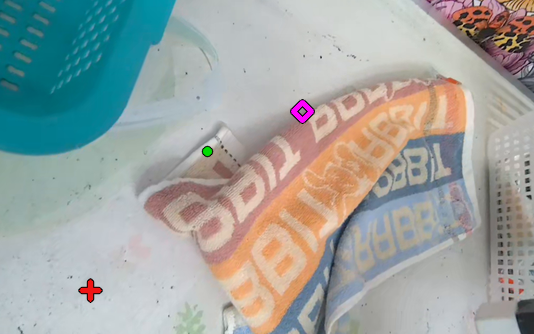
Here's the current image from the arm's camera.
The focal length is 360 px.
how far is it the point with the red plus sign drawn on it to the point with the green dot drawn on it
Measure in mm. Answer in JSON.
{"result_mm": 117}

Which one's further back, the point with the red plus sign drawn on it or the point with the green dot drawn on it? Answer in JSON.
{"result": "point with the green dot drawn on it"}

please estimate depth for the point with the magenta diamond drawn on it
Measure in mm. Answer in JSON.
{"result_mm": 339}

